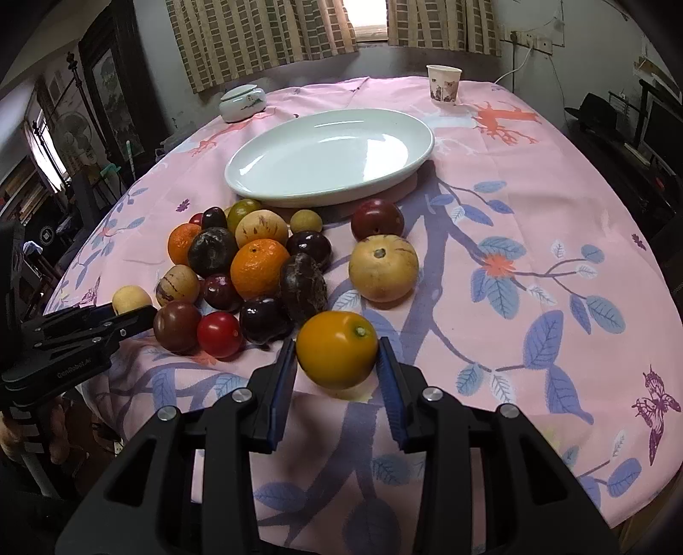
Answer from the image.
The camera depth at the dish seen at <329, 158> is 12.1 inches.
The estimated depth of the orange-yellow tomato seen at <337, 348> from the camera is 4.1 inches.
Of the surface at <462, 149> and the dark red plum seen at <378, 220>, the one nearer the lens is the dark red plum seen at <378, 220>.
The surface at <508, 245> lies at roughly 7.1 inches from the camera.
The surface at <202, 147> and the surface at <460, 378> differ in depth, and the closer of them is the surface at <460, 378>.
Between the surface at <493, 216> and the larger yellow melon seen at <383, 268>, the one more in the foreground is the larger yellow melon seen at <383, 268>.
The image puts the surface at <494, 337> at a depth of 5.5 inches.
